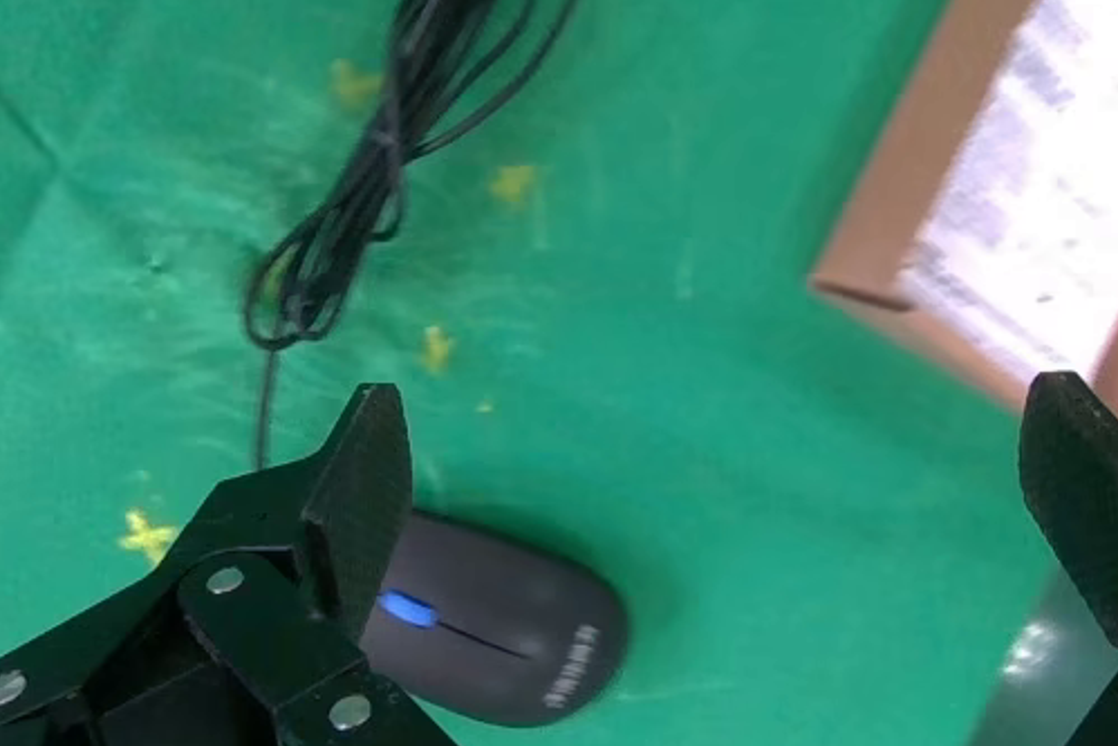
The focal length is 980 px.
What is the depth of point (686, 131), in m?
0.323
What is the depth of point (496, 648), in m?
0.313
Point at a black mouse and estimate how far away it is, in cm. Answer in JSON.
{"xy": [491, 621], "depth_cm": 31.0}
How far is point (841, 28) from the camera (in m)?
0.342
